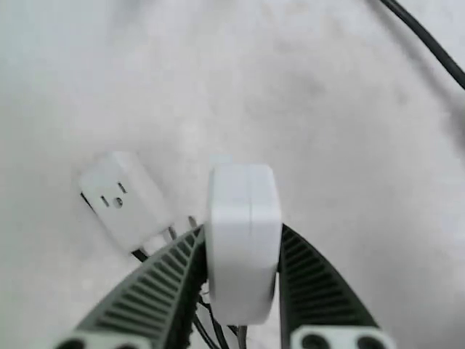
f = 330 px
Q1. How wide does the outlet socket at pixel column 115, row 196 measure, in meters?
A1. 0.034m

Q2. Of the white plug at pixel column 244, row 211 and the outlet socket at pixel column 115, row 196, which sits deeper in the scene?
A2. the outlet socket

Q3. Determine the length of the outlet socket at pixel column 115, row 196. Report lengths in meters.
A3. 0.050m

